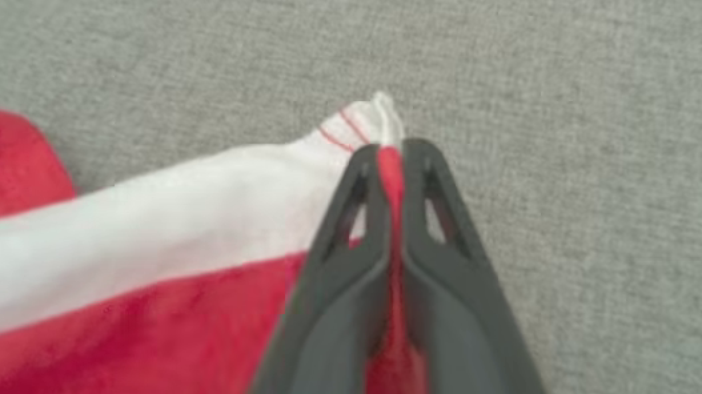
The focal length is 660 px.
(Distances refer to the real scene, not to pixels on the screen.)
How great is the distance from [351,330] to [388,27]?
11.1cm

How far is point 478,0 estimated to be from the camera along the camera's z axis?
17.1cm

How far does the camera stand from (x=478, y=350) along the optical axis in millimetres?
70

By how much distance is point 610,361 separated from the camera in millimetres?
131

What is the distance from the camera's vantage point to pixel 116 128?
157mm

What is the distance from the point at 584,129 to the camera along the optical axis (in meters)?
0.152

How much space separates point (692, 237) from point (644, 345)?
0.088 ft

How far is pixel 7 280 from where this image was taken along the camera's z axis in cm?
10.8

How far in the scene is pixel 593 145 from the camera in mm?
150

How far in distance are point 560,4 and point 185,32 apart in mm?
100

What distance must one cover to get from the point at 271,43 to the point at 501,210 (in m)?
0.072

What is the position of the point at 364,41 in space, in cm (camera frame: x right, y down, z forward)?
(0.3, -4.0, 16.5)

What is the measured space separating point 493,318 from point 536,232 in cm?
7.3

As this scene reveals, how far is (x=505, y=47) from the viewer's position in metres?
0.163

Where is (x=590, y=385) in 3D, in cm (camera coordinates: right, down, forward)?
(4.6, 3.6, 12.9)

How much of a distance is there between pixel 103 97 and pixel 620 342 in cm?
12.8

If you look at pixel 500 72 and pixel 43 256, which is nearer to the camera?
pixel 43 256

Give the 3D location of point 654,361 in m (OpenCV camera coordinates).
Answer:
(0.059, 0.032, 0.130)

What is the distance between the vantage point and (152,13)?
172mm
